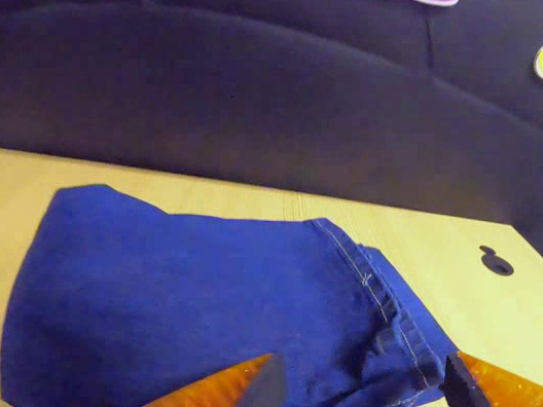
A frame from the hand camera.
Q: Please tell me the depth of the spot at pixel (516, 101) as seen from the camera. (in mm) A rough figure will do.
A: The spot at pixel (516, 101) sits about 326 mm away.
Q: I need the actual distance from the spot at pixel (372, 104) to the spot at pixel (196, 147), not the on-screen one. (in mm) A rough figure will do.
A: Straight line: 224 mm.
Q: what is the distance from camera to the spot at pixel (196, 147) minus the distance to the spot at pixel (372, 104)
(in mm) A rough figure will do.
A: 56 mm.
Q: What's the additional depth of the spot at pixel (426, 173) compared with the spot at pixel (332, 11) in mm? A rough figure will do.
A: 143 mm, approximately.
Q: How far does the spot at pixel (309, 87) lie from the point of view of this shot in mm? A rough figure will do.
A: 344 mm or so.
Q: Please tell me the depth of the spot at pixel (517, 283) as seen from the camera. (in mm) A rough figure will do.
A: Looks like 358 mm.
